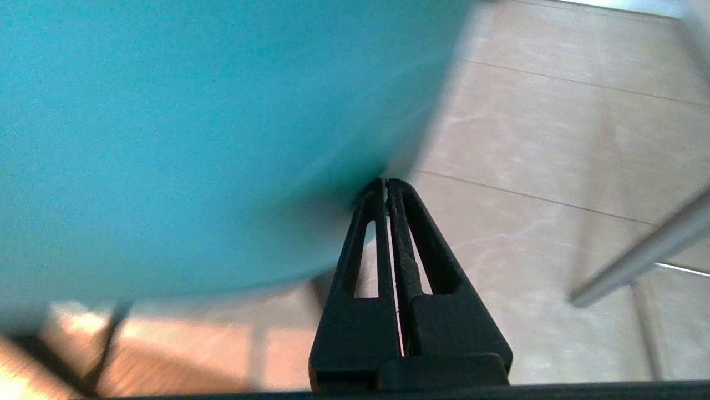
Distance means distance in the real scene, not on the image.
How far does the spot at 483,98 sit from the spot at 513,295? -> 68.7 cm
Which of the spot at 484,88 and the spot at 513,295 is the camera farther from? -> the spot at 484,88
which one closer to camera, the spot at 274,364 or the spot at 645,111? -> the spot at 274,364
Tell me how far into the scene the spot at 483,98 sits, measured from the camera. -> 116.9 cm
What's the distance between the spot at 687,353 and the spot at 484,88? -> 87.7 cm
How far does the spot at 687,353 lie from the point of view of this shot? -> 69.1 cm
